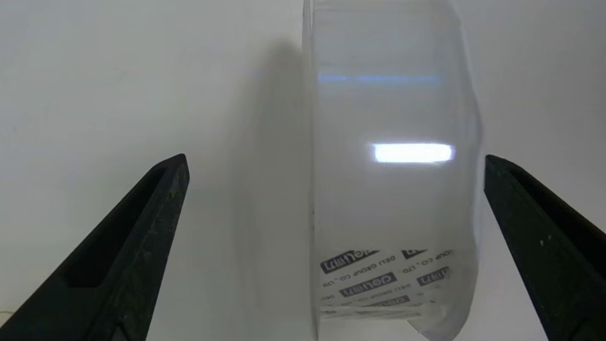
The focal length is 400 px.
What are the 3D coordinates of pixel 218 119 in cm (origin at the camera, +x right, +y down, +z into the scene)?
(-3.9, -2.3, 18.5)

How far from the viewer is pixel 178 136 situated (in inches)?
7.39

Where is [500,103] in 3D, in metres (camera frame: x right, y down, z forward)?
(0.090, -0.031, 0.182)

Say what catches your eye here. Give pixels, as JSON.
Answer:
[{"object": "cup", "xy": [392, 199]}]

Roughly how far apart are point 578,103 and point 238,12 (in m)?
0.158

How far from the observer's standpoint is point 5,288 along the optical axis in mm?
221

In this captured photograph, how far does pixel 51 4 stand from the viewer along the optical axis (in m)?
0.168

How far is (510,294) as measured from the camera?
21.9 cm

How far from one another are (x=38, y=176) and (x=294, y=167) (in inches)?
5.01

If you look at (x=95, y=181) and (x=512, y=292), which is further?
(x=512, y=292)

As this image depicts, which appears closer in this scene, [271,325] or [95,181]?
[95,181]

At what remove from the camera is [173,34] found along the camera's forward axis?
6.76 inches

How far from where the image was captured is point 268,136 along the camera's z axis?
188mm

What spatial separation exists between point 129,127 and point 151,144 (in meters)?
0.012

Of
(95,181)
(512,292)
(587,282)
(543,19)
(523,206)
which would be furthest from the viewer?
(512,292)

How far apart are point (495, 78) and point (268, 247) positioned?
0.443 feet

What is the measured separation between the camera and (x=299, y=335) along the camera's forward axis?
0.758 feet

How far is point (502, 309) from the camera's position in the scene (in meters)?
0.223
